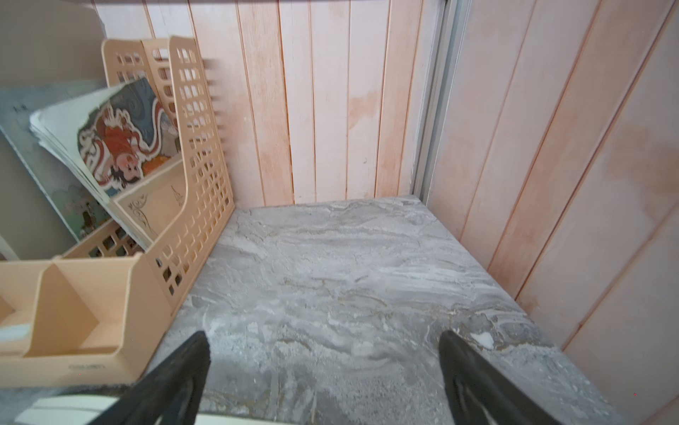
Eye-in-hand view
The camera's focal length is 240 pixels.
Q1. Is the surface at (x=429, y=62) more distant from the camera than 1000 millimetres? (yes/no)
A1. no

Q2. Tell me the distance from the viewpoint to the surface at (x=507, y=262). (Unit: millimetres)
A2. Approximately 337 millimetres.

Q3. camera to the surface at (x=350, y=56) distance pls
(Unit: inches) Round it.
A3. Estimated at 17 inches.

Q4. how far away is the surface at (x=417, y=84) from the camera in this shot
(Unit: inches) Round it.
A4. Depth: 18 inches.

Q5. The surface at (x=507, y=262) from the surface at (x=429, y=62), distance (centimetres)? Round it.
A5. Roughly 34 centimetres in a straight line.

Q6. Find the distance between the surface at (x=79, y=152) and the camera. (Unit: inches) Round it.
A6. Somewhere near 9 inches.

